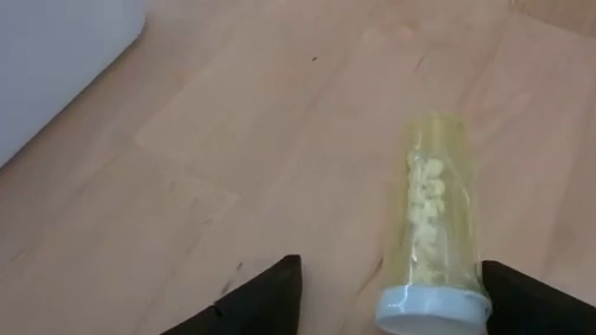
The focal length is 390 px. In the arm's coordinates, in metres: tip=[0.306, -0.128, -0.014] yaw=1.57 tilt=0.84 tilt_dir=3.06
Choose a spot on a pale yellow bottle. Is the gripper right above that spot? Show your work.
Pale yellow bottle: at (431, 226)
Where the gripper would land: (389, 284)
Error right in the image ≈ 0.008 m
Error up in the image ≈ 0.010 m
Image right, in the arm's axes = (cos(yaw), sin(yaw)) = (cos(1.57), sin(1.57)) = (0.001, 1.000)
Image up, in the arm's axes = (-sin(yaw), cos(yaw)) = (-1.000, 0.001)
Move = error right * image right + error up * image up = 0.008 * (0.001, 1.000) + 0.010 * (-1.000, 0.001) = (-0.010, 0.008) m
Target = tip + move = (0.306, -0.128) + (-0.010, 0.008) = (0.296, -0.120) m
Distance to move = sqrt((-0.010)^2 + 0.008^2) = 0.013 m
Lined up (within 0.02 m)? 0.013 < 0.02, so yes
